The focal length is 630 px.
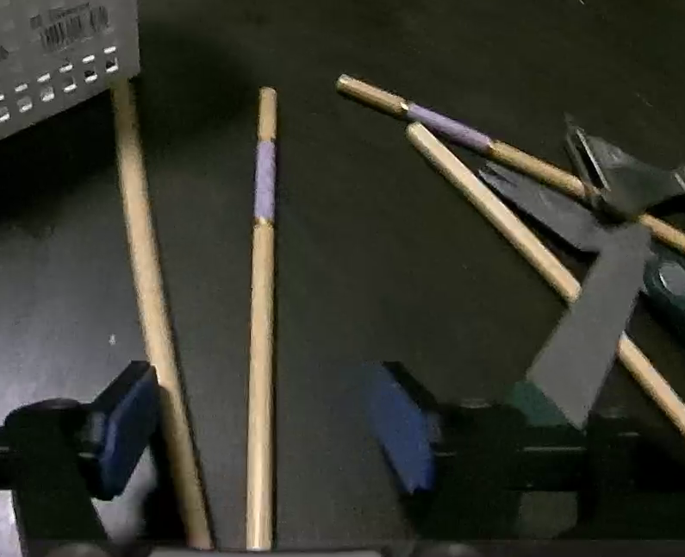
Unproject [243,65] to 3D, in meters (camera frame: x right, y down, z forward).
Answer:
(-0.042, -0.092, 0.264)

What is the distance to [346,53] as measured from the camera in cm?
28.0

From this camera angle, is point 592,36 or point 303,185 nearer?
point 303,185

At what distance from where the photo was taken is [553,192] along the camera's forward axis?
24.3 centimetres

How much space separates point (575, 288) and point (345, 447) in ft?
0.325

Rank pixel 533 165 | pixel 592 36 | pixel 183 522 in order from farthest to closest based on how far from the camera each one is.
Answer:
pixel 592 36 > pixel 533 165 > pixel 183 522

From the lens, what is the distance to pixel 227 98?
0.823ft

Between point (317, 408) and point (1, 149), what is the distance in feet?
0.502

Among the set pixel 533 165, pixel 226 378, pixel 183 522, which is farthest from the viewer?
pixel 533 165

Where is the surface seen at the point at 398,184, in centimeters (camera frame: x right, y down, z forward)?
(2.1, -3.5, 23.8)

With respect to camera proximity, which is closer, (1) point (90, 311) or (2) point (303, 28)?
(1) point (90, 311)

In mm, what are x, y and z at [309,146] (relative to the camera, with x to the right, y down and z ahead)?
(-12, -51, 243)

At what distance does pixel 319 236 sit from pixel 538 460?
5.52 inches

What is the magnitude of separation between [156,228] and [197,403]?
6.5 centimetres

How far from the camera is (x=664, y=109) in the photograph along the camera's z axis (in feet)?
0.988

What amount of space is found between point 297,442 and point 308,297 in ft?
0.160

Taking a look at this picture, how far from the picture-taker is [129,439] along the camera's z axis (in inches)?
4.23

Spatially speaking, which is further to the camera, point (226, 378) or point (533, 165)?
point (533, 165)

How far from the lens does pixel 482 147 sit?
0.251 metres

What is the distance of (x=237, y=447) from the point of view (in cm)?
17.3

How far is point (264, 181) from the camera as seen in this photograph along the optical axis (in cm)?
22.2

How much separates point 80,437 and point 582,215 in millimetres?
203

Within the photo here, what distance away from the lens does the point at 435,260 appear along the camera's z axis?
0.723 feet
